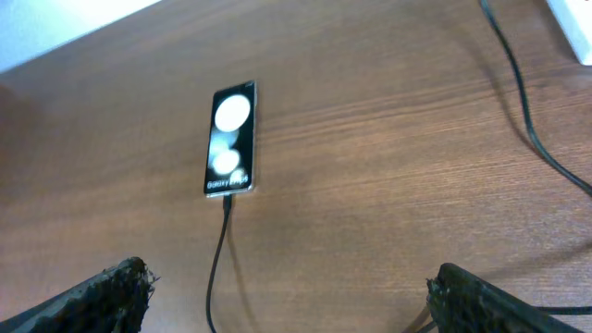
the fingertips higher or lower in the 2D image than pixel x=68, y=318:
Higher.
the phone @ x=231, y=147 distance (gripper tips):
326 mm.
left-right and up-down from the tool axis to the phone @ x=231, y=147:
Left: 85 mm and down: 75 mm.
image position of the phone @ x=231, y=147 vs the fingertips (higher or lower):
Higher.
